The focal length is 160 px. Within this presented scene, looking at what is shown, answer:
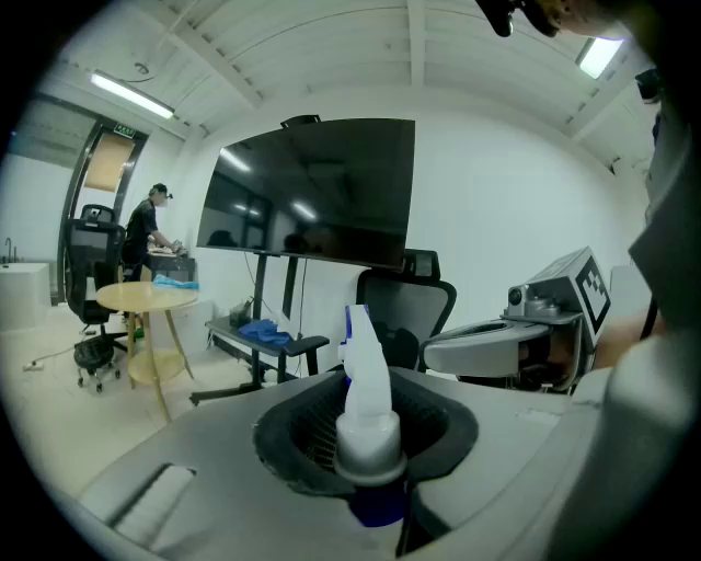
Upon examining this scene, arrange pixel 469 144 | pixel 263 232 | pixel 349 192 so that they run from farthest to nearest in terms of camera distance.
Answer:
pixel 469 144
pixel 263 232
pixel 349 192

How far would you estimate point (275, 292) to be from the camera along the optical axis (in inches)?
47.07

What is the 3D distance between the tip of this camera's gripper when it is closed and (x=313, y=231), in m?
0.63

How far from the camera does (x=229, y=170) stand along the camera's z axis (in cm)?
74.8

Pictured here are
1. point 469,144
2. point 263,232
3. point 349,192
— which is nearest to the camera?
point 349,192

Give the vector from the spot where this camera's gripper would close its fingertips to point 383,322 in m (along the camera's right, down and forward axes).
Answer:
(0.153, 0.162, 0.745)

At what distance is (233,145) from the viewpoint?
74.6 centimetres

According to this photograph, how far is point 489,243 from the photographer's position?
84.0 cm

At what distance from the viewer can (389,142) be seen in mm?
579

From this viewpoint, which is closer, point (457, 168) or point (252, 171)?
point (252, 171)

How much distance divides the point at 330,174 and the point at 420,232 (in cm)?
60.7

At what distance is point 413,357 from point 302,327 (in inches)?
28.95

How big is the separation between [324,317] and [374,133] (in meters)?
1.05

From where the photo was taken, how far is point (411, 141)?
0.56 meters

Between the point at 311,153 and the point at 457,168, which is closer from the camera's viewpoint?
the point at 311,153

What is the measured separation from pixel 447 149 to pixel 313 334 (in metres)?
1.59

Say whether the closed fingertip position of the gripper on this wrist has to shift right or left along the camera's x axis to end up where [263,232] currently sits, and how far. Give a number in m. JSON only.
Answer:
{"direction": "left", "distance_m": 0.429}

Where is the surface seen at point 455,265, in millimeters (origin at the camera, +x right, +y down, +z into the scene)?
(604, -98, 893)

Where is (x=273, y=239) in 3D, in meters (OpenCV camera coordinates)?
(-0.362, -0.193, 0.693)

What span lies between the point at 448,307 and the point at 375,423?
77.5 centimetres

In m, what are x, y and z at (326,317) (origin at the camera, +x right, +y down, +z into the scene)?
(-0.172, 0.228, 1.052)

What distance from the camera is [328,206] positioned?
0.64 m

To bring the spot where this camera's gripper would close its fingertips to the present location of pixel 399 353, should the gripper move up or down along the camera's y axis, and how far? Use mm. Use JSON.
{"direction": "down", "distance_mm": 324}

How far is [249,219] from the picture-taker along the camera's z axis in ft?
2.36

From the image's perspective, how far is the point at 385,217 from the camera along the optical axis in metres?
0.60

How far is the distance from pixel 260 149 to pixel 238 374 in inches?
62.67
